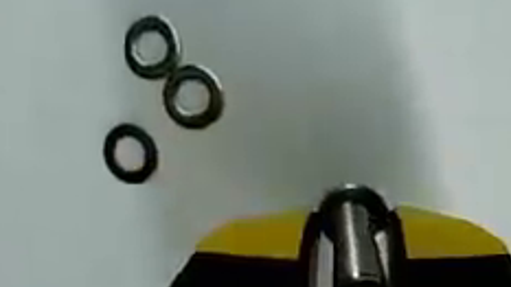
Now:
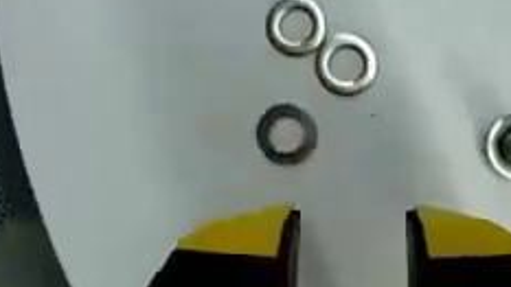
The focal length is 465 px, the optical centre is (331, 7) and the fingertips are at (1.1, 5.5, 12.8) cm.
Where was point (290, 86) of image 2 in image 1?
[140, 106]
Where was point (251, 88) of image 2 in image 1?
[105, 101]
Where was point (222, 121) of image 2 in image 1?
[78, 127]
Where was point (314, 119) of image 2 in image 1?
[156, 143]
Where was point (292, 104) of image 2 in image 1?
[137, 125]
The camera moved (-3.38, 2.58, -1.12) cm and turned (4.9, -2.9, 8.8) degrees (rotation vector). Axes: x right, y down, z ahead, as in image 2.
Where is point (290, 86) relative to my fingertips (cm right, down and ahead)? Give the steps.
In image 1: (140, 106)
Lens distortion: too large to triangulate
Depth ≈ 14.5 cm
Right of the camera = (x − centre x) × depth ÷ focal length = (290 − 331) × 14.5 ÷ 465 = -1.3 cm
Down from the camera = (y − centre y) × depth ÷ focal length = (86 − 7) × 14.5 ÷ 465 = 2.5 cm
Offset = (right, down, depth) − fingertips = (-1.3, 2.5, 14.5) − (1.1, 5.5, 12.8) = (-2.4, -3.0, 1.7) cm
Between the fingers? no
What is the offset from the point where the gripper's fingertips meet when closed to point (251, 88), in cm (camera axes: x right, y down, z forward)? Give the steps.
In image 1: (105, 101)
Lens distortion: too large to triangulate
Depth ≈ 14.6 cm
Right of the camera = (x − centre x) × depth ÷ focal length = (251 − 331) × 14.6 ÷ 465 = -2.5 cm
Down from the camera = (y − centre y) × depth ÷ focal length = (88 − 7) × 14.6 ÷ 465 = 2.5 cm
Offset = (right, down, depth) − fingertips = (-2.5, 2.5, 14.6) − (1.1, 5.5, 12.8) = (-3.6, -3.0, 1.8) cm
Between the fingers? no
